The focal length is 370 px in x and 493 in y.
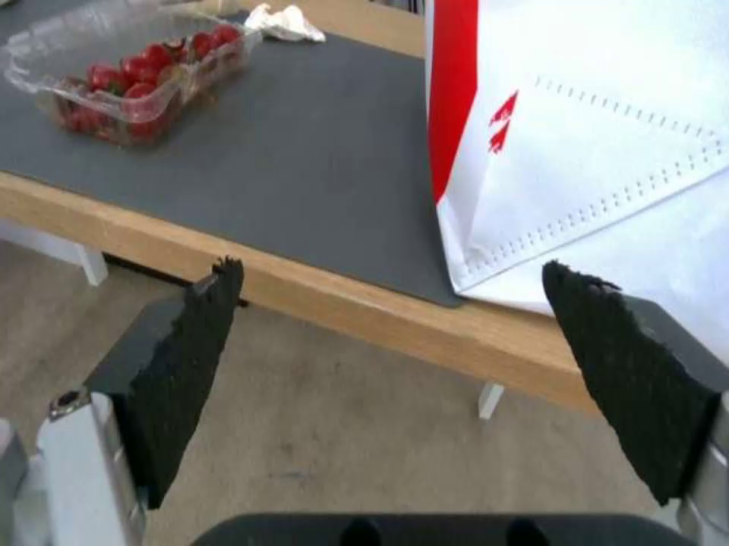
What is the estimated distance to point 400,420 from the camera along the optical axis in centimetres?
108.1

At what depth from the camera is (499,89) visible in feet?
0.568

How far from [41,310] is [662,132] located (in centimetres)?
139.2

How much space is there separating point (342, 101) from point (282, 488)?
765 mm

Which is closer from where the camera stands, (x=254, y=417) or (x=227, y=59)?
(x=227, y=59)

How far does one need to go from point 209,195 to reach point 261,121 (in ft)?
0.312

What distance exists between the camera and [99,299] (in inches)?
44.21

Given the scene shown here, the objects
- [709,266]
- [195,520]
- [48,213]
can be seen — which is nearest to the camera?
[709,266]

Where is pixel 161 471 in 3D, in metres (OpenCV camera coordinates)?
(-0.043, 0.031, 0.077)

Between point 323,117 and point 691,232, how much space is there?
0.272m

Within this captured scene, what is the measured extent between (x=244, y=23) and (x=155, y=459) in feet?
1.614

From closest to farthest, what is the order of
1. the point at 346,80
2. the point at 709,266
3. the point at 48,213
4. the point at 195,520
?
the point at 709,266, the point at 48,213, the point at 346,80, the point at 195,520

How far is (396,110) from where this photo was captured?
38.0 cm

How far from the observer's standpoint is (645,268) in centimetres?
18.9

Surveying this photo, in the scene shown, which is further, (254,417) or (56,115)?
(254,417)

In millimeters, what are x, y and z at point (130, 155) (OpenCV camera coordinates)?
(-162, -62, 253)

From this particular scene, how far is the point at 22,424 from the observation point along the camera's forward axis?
0.871m

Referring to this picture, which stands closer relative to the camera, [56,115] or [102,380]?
[102,380]

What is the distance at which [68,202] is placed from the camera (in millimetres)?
221

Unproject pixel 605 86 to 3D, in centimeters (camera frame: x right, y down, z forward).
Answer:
(10.3, -6.1, 15.7)

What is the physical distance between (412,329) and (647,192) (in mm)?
124

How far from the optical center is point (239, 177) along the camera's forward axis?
260 millimetres

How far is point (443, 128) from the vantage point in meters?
0.215
